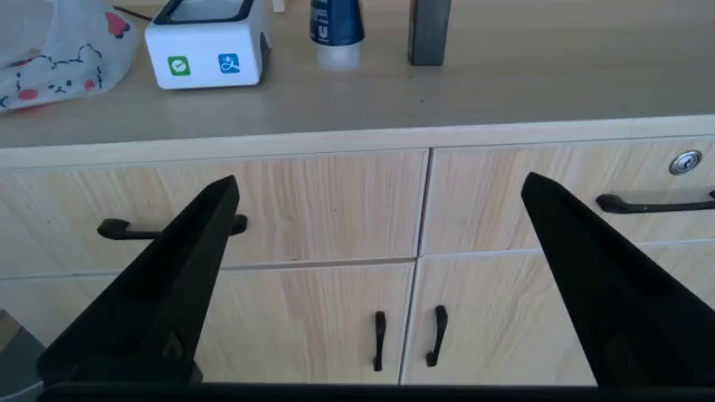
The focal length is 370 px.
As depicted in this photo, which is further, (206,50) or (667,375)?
(206,50)

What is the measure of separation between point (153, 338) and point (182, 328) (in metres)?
0.012

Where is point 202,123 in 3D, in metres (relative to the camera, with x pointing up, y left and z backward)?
(0.062, 0.123, -0.289)

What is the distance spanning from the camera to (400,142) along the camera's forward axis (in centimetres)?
27.9

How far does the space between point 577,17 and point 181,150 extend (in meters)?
0.496

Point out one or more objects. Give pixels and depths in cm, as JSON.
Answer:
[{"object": "scanner", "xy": [207, 55], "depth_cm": 30.1}]

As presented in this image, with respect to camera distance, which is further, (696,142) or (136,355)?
(696,142)

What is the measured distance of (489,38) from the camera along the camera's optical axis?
41.6cm

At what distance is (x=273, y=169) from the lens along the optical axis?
291 millimetres

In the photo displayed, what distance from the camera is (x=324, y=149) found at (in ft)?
0.921

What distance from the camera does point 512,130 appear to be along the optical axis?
0.276 metres

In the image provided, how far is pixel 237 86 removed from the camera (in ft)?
1.101

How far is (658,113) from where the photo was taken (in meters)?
0.286

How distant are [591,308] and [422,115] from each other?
0.221m

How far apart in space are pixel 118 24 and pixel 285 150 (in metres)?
0.251

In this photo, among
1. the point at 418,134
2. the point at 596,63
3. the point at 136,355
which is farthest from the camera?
the point at 596,63

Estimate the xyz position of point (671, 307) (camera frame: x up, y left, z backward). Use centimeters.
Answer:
(-2.2, -6.4, -7.4)

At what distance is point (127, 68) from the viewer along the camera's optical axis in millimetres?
375
